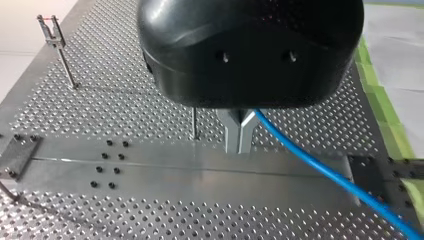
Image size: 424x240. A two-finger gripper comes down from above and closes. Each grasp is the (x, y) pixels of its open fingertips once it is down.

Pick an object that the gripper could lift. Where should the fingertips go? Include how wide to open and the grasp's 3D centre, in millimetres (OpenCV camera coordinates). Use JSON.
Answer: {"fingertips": [[41, 36], [60, 26]], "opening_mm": 44, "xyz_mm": [-311, -186, 578]}

